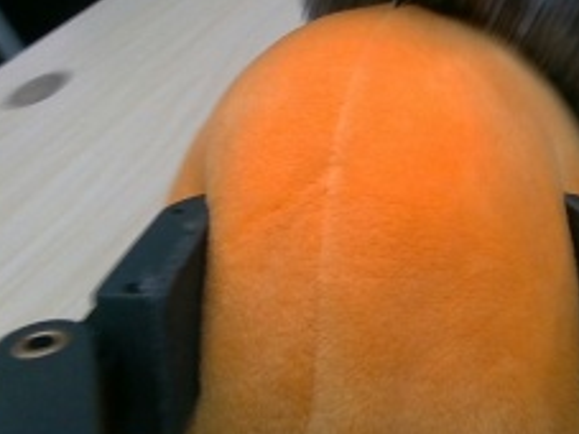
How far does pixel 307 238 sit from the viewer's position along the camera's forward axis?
0.07 metres

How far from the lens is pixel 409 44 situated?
0.09m

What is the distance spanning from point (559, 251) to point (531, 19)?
60 millimetres

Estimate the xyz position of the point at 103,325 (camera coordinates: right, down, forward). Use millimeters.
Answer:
(-22, 13, 70)

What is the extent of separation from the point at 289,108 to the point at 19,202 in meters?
0.29

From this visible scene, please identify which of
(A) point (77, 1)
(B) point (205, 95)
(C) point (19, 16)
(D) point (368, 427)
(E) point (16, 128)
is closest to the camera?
(D) point (368, 427)

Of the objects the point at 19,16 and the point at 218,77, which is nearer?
the point at 218,77

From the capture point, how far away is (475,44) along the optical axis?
0.10 metres

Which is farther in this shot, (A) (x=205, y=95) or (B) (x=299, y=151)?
(A) (x=205, y=95)

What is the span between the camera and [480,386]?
7.0 cm

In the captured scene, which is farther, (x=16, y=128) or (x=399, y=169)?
(x=16, y=128)

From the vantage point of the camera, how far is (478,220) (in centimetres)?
7.4

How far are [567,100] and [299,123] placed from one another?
0.07 meters

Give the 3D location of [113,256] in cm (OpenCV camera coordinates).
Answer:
(-8.3, 1.8, 27.3)

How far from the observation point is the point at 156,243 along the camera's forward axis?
3.16 inches

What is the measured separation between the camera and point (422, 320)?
0.232 ft

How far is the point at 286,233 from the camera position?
0.08 meters

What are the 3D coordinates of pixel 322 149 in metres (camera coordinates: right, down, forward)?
(0.005, -0.010, 0.078)

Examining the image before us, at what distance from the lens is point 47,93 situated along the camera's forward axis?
43.3 cm

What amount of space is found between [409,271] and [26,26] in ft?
7.05

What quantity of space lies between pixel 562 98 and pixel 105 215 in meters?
0.24

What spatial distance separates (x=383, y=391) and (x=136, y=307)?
32 millimetres

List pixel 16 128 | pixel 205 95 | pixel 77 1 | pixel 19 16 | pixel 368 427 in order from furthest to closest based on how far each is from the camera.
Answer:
pixel 19 16 > pixel 77 1 > pixel 16 128 > pixel 205 95 > pixel 368 427
